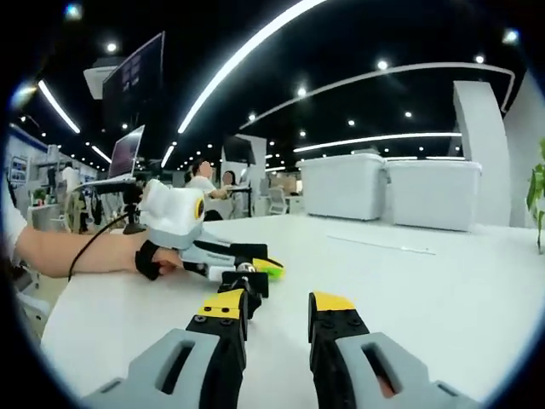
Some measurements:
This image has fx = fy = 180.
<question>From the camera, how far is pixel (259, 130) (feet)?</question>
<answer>16.3 ft or so.</answer>
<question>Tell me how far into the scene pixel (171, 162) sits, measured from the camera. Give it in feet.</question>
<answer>Close to 16.2 ft.</answer>
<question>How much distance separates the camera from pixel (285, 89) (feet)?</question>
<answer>Approximately 10.1 ft.</answer>
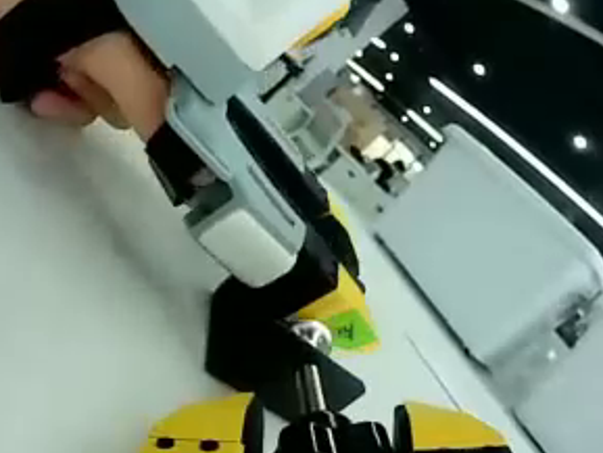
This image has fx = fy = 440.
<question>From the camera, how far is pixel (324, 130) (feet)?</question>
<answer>11.6 ft or so.</answer>
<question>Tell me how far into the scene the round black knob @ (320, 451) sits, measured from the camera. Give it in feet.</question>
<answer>Close to 0.3 ft.</answer>
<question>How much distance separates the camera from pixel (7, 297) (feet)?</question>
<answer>Approximately 0.3 ft.</answer>
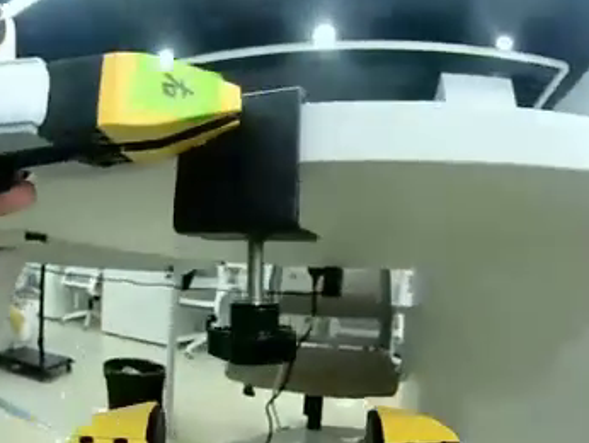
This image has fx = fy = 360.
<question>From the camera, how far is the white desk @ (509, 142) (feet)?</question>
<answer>0.4 ft or so.</answer>
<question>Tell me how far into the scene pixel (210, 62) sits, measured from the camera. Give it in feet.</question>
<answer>Close to 10.7 ft.</answer>
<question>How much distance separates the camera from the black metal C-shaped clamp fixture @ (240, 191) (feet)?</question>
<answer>Approximately 0.4 ft.</answer>
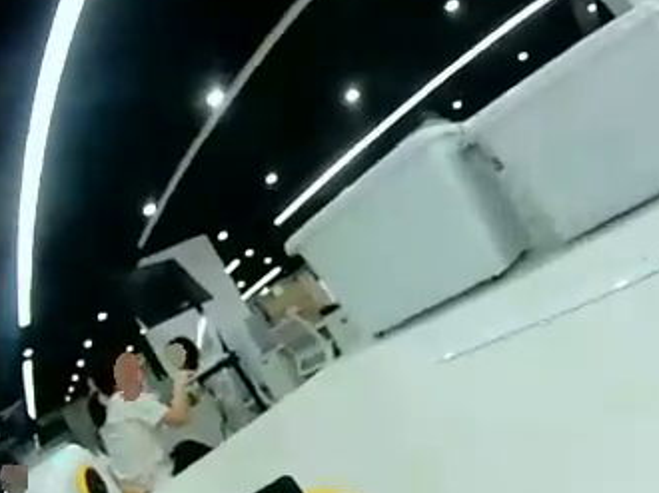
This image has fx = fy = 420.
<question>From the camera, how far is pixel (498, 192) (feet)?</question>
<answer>2.5 ft or so.</answer>
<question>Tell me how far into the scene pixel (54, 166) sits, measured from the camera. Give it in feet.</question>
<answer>Close to 9.3 ft.</answer>
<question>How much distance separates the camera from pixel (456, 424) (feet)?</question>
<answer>Approximately 0.9 ft.</answer>
